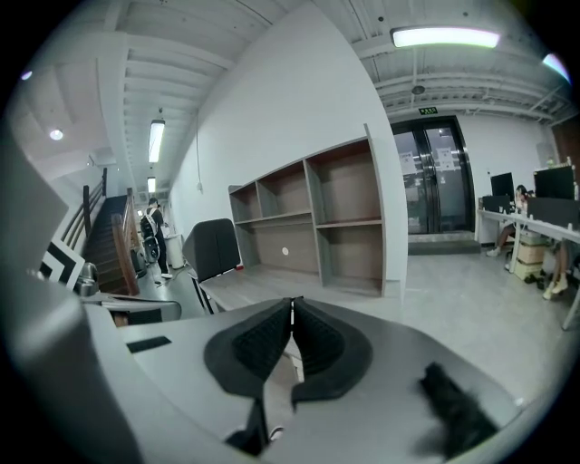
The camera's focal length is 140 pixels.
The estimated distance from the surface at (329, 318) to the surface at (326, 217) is 23.1 inches.
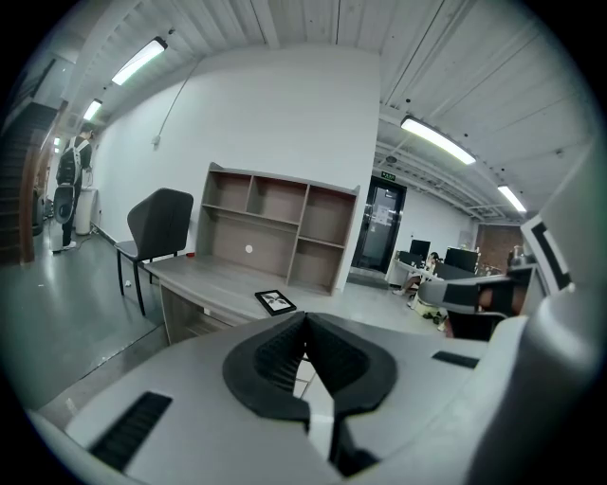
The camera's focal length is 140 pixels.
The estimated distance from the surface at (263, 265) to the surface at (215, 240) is 15.1 inches.
